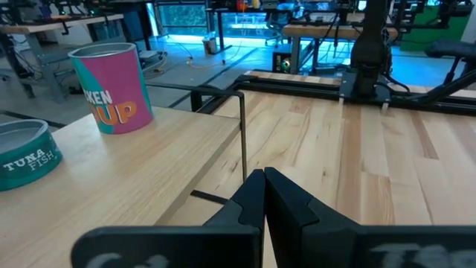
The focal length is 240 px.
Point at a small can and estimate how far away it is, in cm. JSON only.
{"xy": [108, 69], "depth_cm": 22.8}
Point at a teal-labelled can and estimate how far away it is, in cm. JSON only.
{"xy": [30, 153], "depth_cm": 19.5}
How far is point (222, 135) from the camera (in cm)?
25.3
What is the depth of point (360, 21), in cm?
182.5
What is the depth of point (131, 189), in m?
0.19
